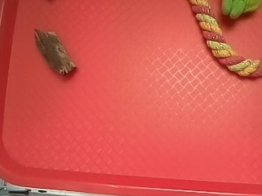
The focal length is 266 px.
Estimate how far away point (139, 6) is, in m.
0.289
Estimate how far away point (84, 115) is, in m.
0.283
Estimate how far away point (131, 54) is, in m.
0.285
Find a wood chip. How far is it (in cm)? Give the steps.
Location: (54, 51)
Edge pixels: (42, 57), (63, 44)
Size in pixels = √((63 - 42)² + (57 - 44)²) = 25 px
Real size ≈ 2.5 cm
Depth = focal length · real size / size in pixels = 266 · 2.5 / 25 = 26.6 cm
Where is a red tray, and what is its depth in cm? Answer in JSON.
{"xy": [164, 133], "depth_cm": 27.8}
